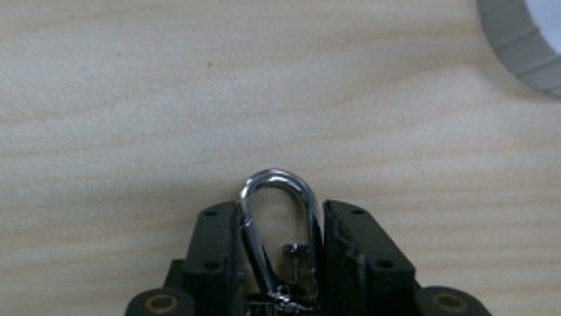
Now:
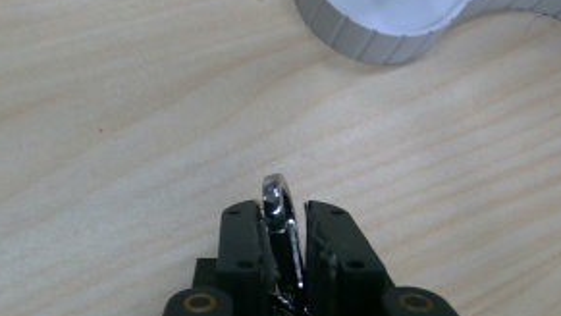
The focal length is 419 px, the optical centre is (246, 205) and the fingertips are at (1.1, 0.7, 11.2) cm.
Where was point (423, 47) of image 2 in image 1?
out of view
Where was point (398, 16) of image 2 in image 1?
out of view
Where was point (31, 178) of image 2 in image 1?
[123, 93]
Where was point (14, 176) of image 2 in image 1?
[105, 85]
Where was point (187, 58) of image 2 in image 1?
[331, 11]
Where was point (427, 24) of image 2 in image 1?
out of view
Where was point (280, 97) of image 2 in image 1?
[415, 92]
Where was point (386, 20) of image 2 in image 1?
out of view
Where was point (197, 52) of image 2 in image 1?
[343, 7]
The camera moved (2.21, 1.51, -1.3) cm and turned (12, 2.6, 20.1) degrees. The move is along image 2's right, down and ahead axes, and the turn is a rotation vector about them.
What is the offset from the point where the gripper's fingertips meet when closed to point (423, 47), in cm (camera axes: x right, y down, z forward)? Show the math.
Same point in image 1: out of view, so can't triangulate
Depth ≈ 14.4 cm
Right of the camera = (x − centre x) × depth / focal length = (423 − 246) × 14.4 / 419 = 6.1 cm
Down from the camera = (y − centre y) × depth / focal length = (47 − 205) × 14.4 / 419 = -5.4 cm
Offset = (right, down, depth) − fingertips = (6.1, -5.4, 14.4) − (1.1, 0.7, 11.2) = (5.0, -6.1, 3.2) cm
Between the fingers? no
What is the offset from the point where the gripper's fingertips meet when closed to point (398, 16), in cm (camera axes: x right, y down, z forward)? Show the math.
Same point in image 1: out of view, so can't triangulate
Depth ≈ 13.7 cm
Right of the camera = (x − centre x) × depth / focal length = (398 − 246) × 13.7 / 419 = 5.0 cm
Down from the camera = (y − centre y) × depth / focal length = (16 − 205) × 13.7 / 419 = -6.2 cm
Offset = (right, down, depth) − fingertips = (5.0, -6.2, 13.7) − (1.1, 0.7, 11.2) = (3.9, -6.9, 2.5) cm
Between the fingers? no
